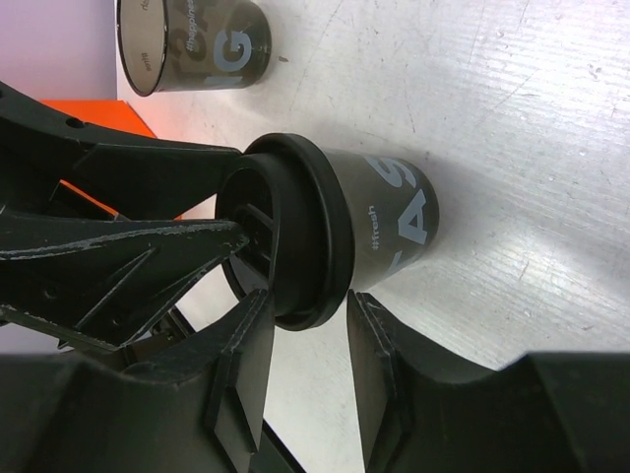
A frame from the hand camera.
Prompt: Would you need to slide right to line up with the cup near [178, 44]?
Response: Nope

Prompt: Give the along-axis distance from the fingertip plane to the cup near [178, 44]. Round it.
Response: 16 cm

